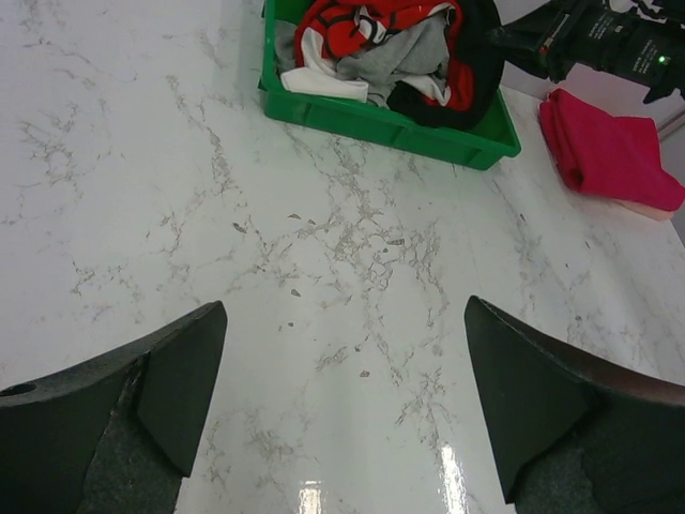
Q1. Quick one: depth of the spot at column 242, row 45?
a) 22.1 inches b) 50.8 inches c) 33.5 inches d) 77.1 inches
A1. a) 22.1 inches

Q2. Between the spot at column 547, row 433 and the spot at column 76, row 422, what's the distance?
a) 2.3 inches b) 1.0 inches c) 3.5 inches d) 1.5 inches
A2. c) 3.5 inches

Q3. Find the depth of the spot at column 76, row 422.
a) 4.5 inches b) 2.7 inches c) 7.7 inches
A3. b) 2.7 inches

